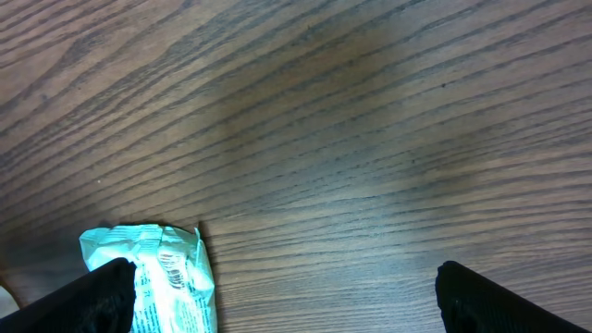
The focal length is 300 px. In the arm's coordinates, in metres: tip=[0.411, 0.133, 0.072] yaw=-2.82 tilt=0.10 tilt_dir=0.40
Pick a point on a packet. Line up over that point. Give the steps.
Packet: at (173, 282)
Where the gripper would land: (307, 169)
Gap right in the image ≈ -0.080 m
Gap up in the image ≈ -0.072 m
Image right, in the arm's axes = (cos(yaw), sin(yaw)) = (cos(-2.82), sin(-2.82)) = (-0.949, -0.316)
Image up, in the arm's axes = (-sin(yaw), cos(yaw)) = (0.316, -0.949)
Move = gap right × image right + gap up × image up = -0.080 × (-0.949, -0.316) + (-0.072) × (0.316, -0.949) = (0.053, 0.094) m
New position = tip + move = (0.411, 0.133) + (0.053, 0.094) = (0.464, 0.227) m
Length of the move = √(0.053² + 0.094²) = 0.108 m
Lined up to begin with (within 0.02 m)? 0.108 ≥ 0.02, so no
